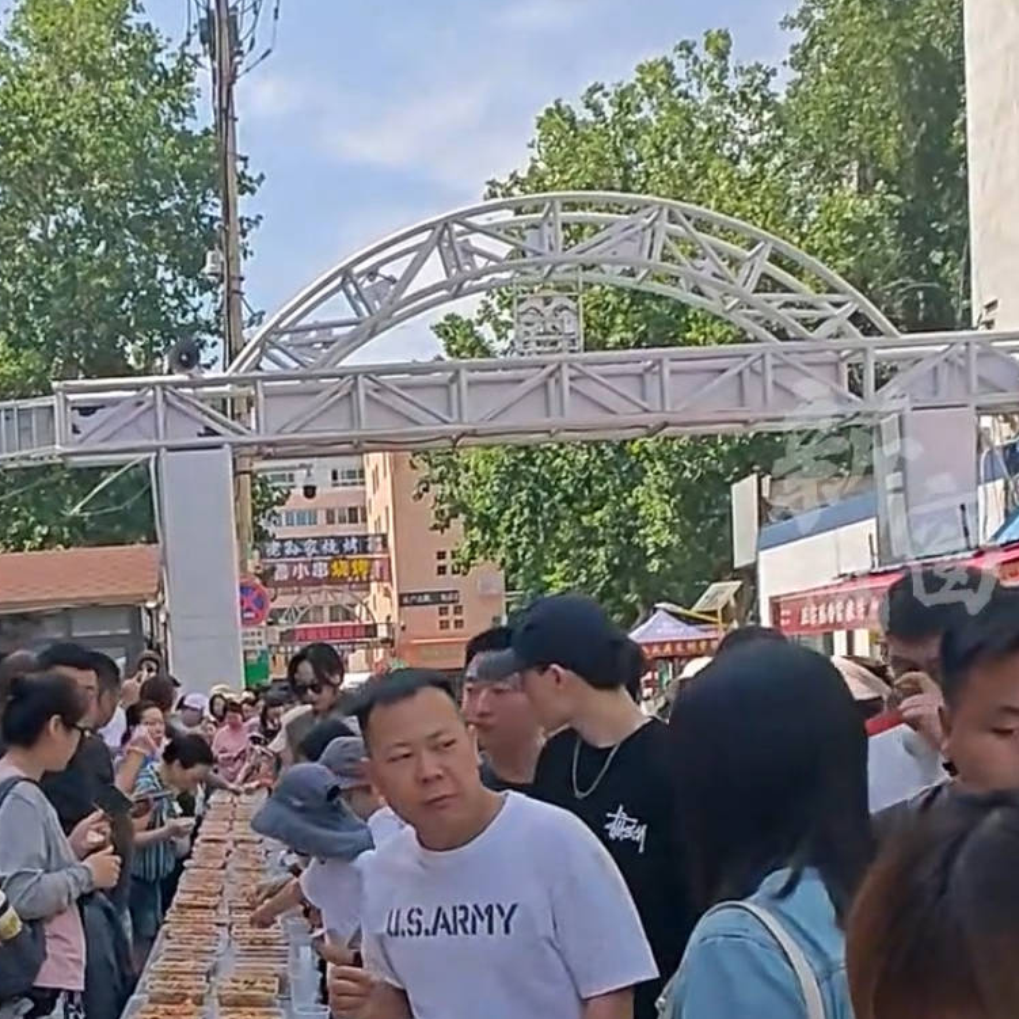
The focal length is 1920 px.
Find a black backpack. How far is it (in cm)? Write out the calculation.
Location: (3, 950)
Edge pixels: (0, 1007), (3, 779)
Apparent span = sqrt((3 - 0)**2 + (1007 - 779)**2) = 228 px
Physical span ~ 39.8 cm
Depth = focal length * physical span / apparent span = 1920 * 39.8 / 228 = 335.2 cm
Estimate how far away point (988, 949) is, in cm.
105.5
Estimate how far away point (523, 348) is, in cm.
225.3
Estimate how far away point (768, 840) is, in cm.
156.0
